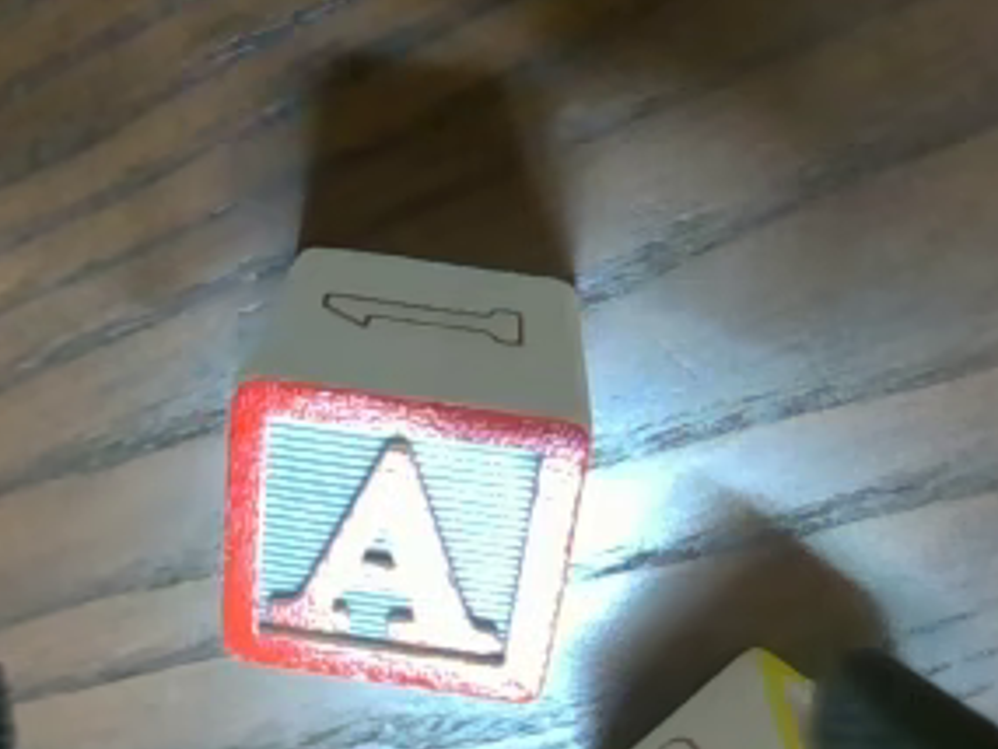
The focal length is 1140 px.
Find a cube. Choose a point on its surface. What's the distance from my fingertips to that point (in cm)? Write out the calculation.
Where the fingertips would meet: at (393, 737), depth ≈ 9.5 cm
Cube: at (411, 425), depth ≈ 9.1 cm
Ahead = object depth - fingertip depth = 9.1 - 9.5 = -0.4 cm
Right of the fingertips ≈ 0.1 cm
Down from the fingertips ≈ -2.6 cm
Total distance = sqrt(ahead^2 + right^2 + down^2) = sqrt((-0.4)^2 + 0.1^2 + (-2.6)^2) = 2.6 cm
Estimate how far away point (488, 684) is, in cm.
10.0
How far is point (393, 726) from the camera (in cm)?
14.4
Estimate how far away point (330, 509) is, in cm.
9.5
